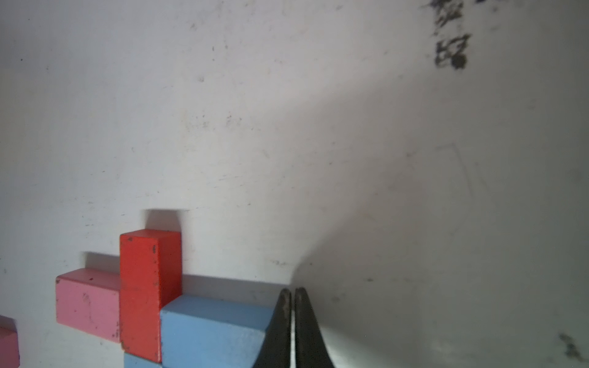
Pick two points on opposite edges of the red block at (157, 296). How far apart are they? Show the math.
True span ~ 3.3 cm
Opposite edges: (120, 296), (179, 296)
Span in pixels = 179 - 120 = 59 px
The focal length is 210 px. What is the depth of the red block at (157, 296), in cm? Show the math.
Depth = focal length * true span / span in pixels = 210 * 3.3 / 59 = 11.7 cm
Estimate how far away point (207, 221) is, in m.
0.113
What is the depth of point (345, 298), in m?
0.092
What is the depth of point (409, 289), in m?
0.084
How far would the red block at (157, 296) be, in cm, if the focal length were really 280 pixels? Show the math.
Depth = focal length * true span / span in pixels = 280 * 3.3 / 59 = 15.7 cm
